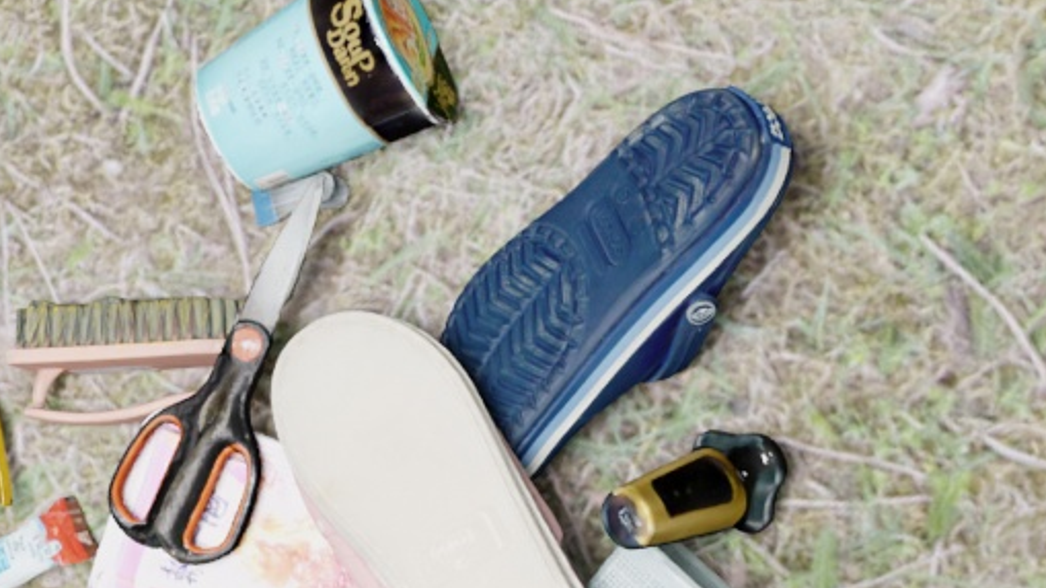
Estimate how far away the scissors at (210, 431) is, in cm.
104.6
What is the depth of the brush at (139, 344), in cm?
110.1
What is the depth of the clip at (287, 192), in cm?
109.5
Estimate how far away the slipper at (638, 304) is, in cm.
100.8
